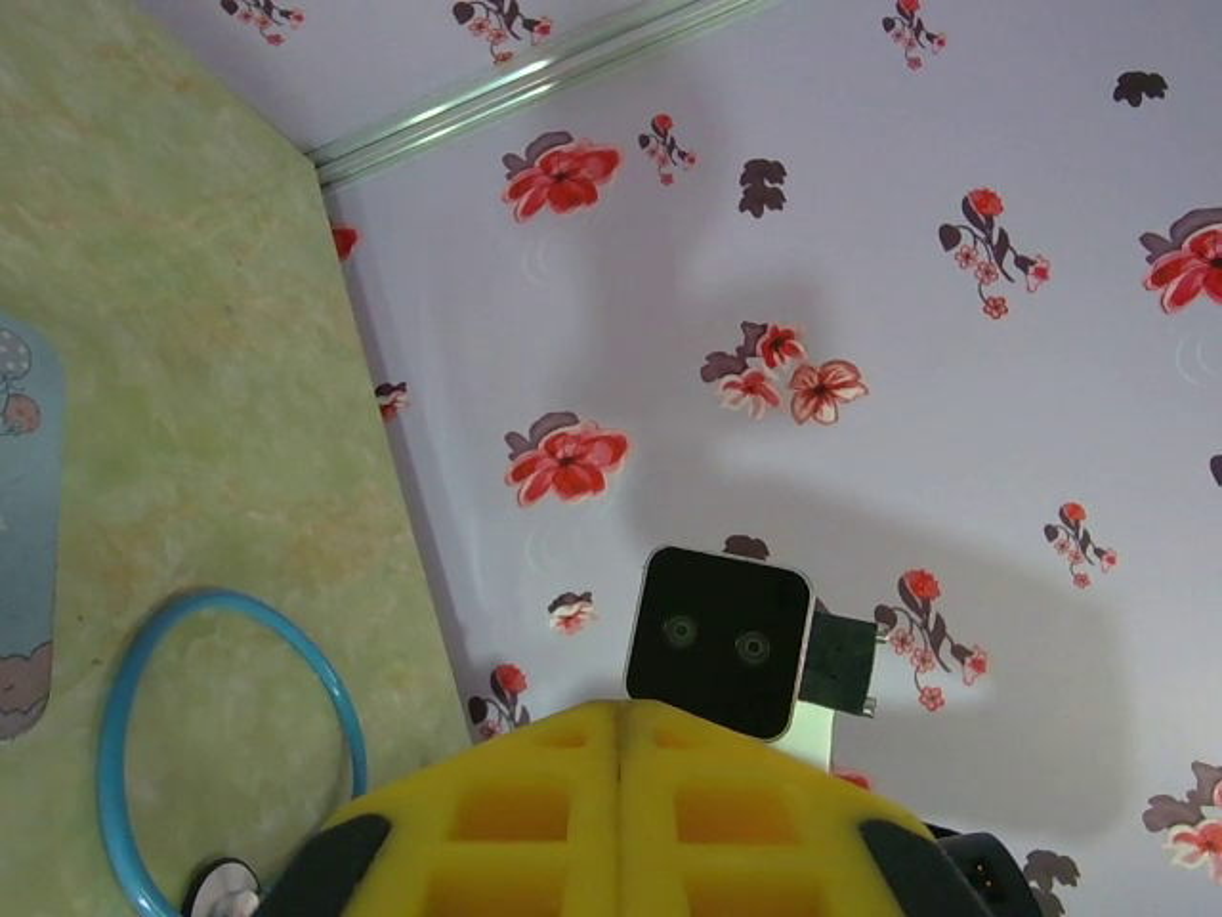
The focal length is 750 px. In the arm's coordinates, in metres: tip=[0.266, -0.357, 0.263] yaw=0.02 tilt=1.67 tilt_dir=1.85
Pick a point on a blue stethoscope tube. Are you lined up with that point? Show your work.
Blue stethoscope tube: at (128, 868)
Spot straight below the gripper: left of the picture
Error right in the picture ~ 0.085 m
Error up in the picture ~ 0.148 m
Picture right, in the arm's axes = (cos(yaw), sin(yaw)) = (cos(0.02), sin(0.02)) = (1.000, 0.020)
Picture up, in the arm's axes = (-sin(yaw), cos(yaw)) = (-0.020, 1.000)
Move = error right * picture right + error up * picture up = 0.085 * (1.000, 0.020) + 0.148 * (-0.020, 1.000) = (0.082, 0.150) m
Goal = tip + move = (0.266, -0.357) + (0.082, 0.150) = (0.348, -0.207) m
Length of the move = sqrt(0.082**2 + 0.150**2) = 0.171 m
Lined up (within 0.02 m)? 0.171 >= 0.02, so no
